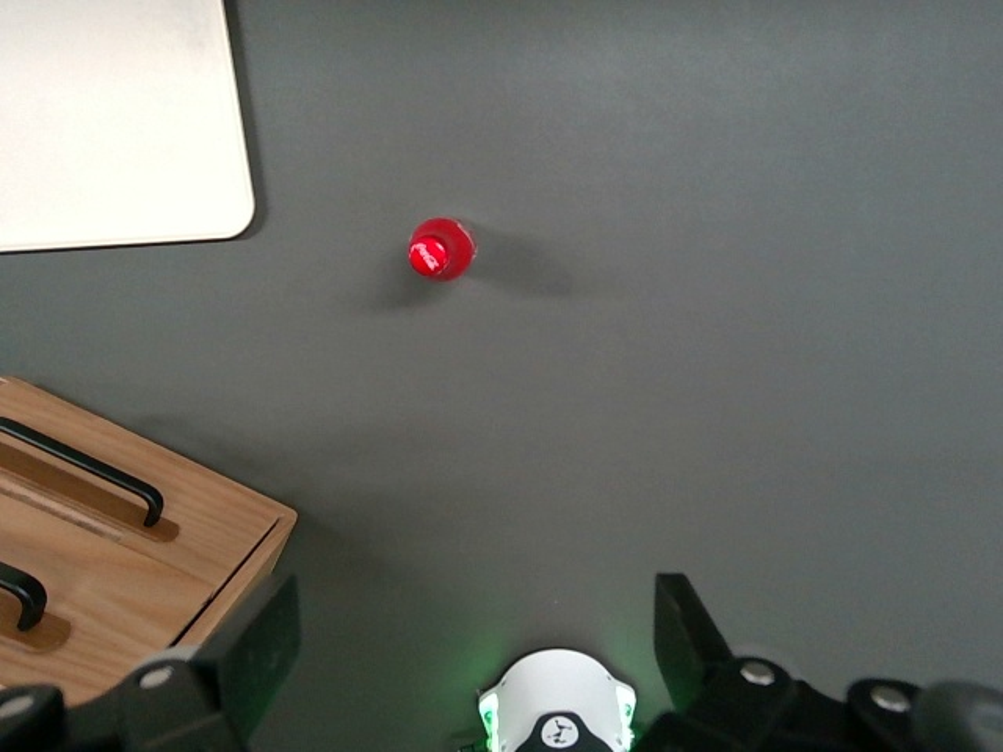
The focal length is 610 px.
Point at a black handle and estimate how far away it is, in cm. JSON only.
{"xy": [19, 583], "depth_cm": 39.2}
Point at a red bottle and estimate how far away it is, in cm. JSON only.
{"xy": [444, 249], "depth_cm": 43.0}
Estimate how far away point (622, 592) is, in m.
0.711
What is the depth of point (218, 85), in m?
0.567
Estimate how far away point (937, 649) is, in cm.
73.5
